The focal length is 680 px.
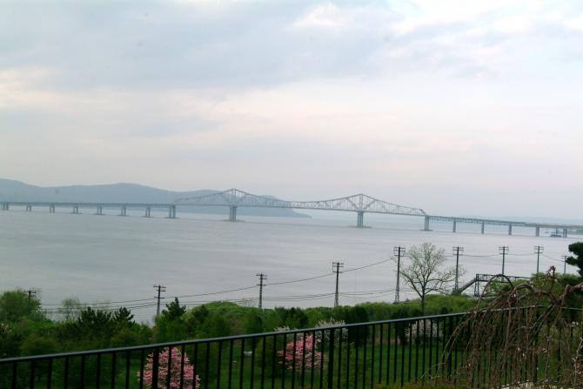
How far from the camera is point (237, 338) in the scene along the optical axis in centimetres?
492

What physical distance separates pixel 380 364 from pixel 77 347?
8.70 meters

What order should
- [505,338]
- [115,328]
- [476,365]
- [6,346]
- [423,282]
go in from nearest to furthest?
[505,338] → [476,365] → [6,346] → [115,328] → [423,282]

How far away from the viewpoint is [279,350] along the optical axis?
12.5 m

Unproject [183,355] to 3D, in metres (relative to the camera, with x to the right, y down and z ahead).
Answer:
(-0.75, 1.12, 4.72)

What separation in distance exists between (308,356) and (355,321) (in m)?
8.90

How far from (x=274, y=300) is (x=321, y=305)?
3874 mm

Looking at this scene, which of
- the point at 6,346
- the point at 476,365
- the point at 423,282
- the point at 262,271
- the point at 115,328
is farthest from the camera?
the point at 262,271

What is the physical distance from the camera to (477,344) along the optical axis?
481cm

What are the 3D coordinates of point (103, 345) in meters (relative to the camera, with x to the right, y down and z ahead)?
(-3.87, 3.09, 13.98)

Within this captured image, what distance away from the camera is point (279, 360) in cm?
1217

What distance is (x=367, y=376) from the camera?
9.55 m

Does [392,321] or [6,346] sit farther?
[6,346]

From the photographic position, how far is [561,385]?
5016 millimetres

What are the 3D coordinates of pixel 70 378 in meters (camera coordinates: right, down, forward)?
(-3.92, 3.28, 12.10)

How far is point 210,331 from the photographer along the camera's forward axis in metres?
15.9

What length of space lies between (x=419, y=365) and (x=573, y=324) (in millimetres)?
5303

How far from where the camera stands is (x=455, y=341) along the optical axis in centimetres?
532

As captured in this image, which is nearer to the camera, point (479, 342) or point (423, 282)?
point (479, 342)

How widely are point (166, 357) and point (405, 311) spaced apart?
12.3 metres

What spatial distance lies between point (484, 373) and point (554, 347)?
111cm

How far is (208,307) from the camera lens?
1215 inches

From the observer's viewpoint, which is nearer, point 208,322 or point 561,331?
point 561,331
